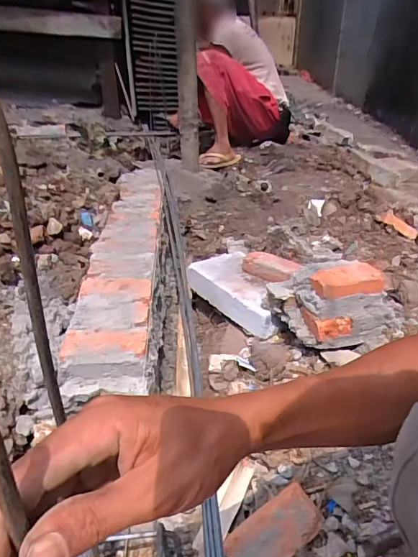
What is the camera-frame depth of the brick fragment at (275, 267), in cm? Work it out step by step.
Edge pixels: (243, 258), (292, 275)
Actual size parallel to the image plane ~ 14.5 cm
Size in the image = sqrt((292 - 243)**2 + (275 - 258)**2) = 52 px
Focal length ~ 430 px
Distance = focal length * actual size / size in the image = 430 * 14.5 / 52 = 119.9 cm
